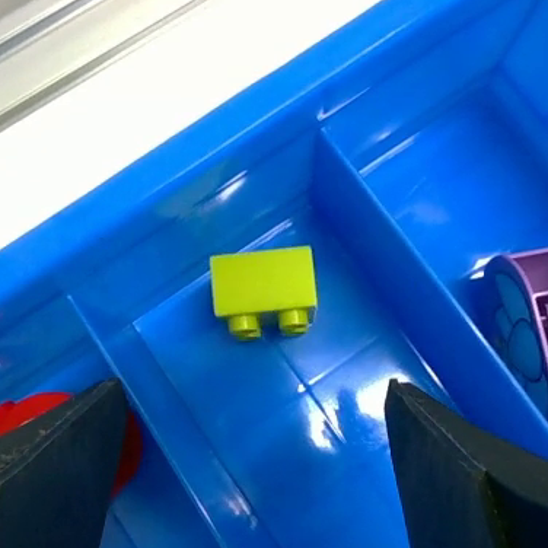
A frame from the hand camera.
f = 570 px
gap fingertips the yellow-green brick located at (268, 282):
4 cm
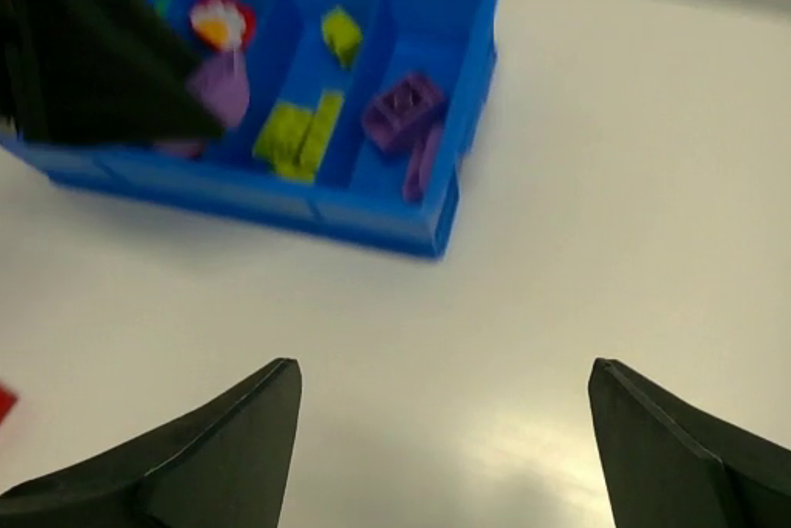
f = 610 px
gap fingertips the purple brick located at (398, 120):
32 cm
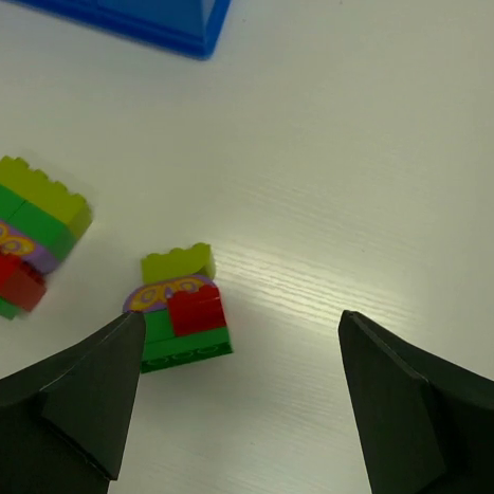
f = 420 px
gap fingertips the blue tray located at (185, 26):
23 cm
